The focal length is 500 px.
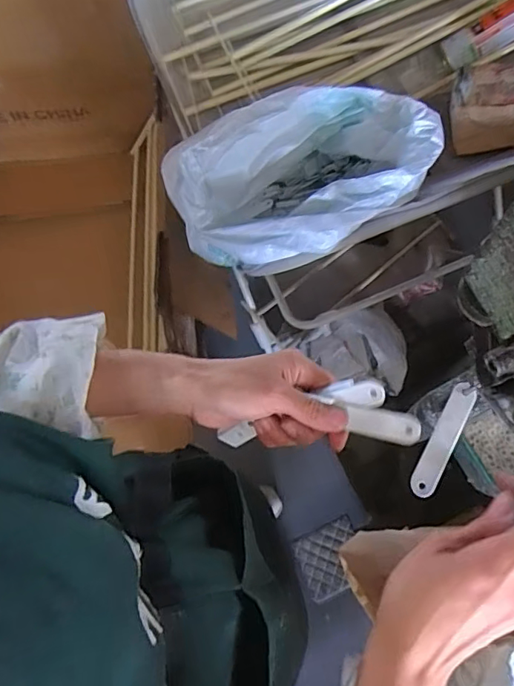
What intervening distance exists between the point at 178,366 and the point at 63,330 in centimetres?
9.0

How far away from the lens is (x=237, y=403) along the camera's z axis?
0.361m

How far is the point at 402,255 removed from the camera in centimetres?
138.5

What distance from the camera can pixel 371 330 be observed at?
108.8 centimetres

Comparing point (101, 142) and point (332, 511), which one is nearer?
point (332, 511)

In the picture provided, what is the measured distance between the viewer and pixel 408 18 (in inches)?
34.02

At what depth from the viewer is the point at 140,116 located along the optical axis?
142.0 centimetres

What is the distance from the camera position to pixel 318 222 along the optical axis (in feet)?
1.900

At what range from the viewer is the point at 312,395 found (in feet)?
1.222

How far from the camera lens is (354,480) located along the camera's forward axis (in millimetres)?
1286

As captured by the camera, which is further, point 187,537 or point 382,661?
point 187,537

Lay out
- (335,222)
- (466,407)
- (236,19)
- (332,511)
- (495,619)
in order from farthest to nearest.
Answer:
(332,511) → (236,19) → (335,222) → (466,407) → (495,619)

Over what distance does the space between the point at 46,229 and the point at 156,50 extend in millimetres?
842

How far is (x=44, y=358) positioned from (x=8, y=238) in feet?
4.524

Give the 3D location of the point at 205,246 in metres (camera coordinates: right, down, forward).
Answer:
(-0.068, -0.138, 0.689)

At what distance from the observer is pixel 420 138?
0.570 m

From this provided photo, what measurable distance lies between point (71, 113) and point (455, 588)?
150.5 cm

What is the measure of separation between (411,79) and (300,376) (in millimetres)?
762

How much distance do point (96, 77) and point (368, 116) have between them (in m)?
0.955

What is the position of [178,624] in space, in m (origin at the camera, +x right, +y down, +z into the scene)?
(-0.052, 0.199, 0.401)

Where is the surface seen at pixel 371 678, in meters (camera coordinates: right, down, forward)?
(0.067, 0.183, 0.300)

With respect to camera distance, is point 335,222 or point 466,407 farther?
point 335,222

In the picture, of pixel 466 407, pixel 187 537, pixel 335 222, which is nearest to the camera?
pixel 466 407
